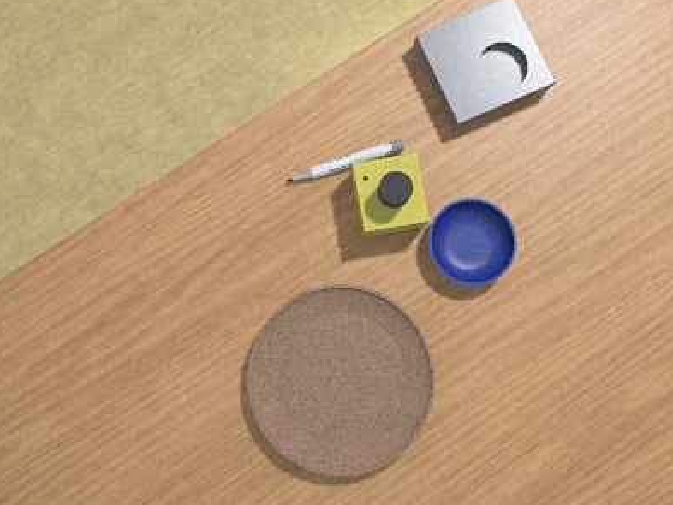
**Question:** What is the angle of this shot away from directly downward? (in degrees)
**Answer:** 5

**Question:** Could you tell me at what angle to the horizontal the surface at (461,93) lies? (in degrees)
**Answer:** 0

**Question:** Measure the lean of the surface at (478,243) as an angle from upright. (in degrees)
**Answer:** 90

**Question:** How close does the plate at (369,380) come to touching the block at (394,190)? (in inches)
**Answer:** 2

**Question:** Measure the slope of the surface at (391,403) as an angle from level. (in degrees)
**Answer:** 1

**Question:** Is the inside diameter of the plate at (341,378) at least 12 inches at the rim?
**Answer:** Nope

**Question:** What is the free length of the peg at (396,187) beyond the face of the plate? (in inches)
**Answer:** 1

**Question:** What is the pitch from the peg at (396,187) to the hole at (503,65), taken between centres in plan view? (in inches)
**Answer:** 7

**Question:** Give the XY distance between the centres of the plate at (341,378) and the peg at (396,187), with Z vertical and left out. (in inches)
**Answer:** 8

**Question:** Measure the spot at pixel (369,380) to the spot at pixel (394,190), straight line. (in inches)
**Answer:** 8

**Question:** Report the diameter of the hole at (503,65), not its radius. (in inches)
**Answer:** 2

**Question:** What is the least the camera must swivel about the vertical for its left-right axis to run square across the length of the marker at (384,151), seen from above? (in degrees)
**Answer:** 68

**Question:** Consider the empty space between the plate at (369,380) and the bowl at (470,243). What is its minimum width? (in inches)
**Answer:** 2

